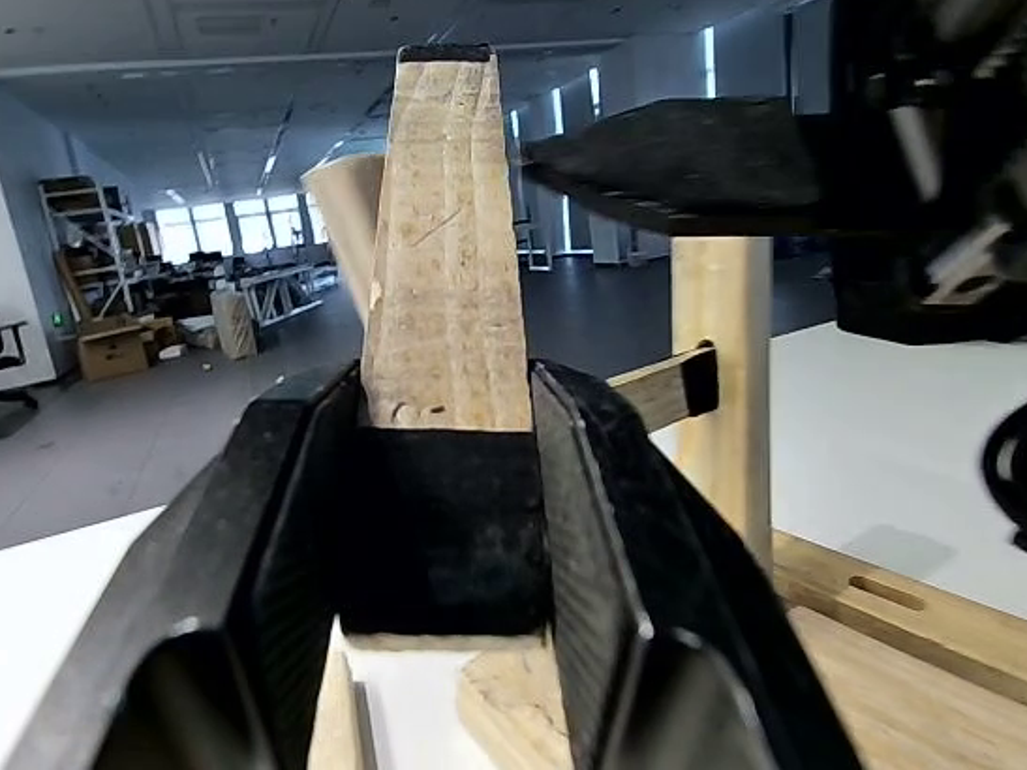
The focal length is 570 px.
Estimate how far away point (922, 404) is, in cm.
50.0
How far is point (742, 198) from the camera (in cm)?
10.2
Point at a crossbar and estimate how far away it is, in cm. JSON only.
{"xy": [671, 385], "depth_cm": 22.6}
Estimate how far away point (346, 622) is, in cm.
7.8
